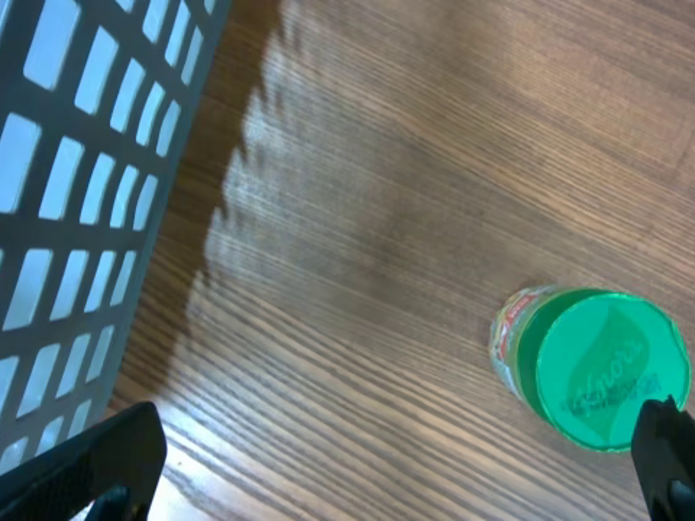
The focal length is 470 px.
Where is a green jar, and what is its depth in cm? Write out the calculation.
Position in the image: (588, 349)
Edge pixels: (540, 414), (642, 300)
Size in the image = √((642 - 540)² + (414 - 300)²) = 153 px
Real size ≈ 6.3 cm
Depth = focal length × real size / size in the image = 470 × 6.3 / 153 = 19.4 cm
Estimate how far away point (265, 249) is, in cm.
27.2
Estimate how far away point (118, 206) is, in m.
0.19
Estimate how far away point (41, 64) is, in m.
0.13
